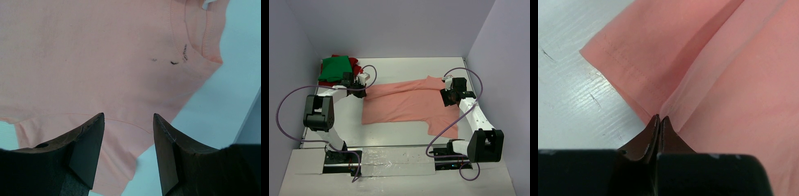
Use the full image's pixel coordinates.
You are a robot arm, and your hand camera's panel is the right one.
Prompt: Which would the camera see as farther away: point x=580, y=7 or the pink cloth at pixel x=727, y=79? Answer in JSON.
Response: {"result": "pink cloth at pixel x=727, y=79"}

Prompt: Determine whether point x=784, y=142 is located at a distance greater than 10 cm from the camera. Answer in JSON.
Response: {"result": true}

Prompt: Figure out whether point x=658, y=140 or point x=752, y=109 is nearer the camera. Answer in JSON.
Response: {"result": "point x=658, y=140"}

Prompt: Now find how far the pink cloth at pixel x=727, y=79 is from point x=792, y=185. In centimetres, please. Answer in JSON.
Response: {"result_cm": 15.3}

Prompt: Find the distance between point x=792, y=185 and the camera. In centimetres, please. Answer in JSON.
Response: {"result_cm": 20.9}

